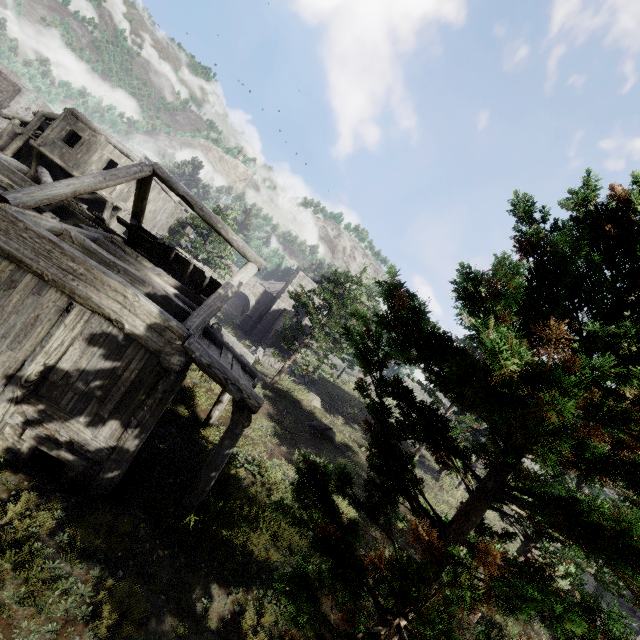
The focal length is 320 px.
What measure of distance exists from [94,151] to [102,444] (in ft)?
65.4

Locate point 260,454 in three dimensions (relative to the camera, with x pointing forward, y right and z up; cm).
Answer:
(1261, -234, -530)

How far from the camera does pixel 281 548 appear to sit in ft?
28.6

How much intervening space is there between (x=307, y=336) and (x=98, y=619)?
15.4 meters

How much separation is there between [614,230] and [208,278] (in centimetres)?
1336

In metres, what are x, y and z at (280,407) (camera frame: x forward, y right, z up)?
(18.03, -2.23, -4.93)

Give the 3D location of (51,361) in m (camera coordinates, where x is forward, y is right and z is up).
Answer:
(6.73, -5.65, -0.87)

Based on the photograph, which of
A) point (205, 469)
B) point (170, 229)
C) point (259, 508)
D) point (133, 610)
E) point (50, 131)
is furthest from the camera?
point (170, 229)

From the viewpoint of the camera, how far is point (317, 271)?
76.6 metres

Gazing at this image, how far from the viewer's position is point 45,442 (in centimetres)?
677

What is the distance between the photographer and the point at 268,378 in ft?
71.7

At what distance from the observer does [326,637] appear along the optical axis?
739 centimetres

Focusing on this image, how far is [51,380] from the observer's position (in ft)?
22.1

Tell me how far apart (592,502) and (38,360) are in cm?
930

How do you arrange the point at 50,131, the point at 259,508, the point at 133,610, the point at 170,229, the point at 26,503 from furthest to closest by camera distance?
the point at 170,229, the point at 50,131, the point at 259,508, the point at 26,503, the point at 133,610

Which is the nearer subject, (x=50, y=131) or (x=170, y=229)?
(x=50, y=131)

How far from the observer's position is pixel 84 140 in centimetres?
1919

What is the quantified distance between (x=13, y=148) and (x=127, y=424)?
23.8 m

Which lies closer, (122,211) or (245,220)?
(122,211)

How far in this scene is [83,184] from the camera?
8.44 metres

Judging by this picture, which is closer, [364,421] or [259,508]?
[364,421]

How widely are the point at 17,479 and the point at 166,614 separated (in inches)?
159

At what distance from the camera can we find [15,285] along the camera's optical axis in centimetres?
650
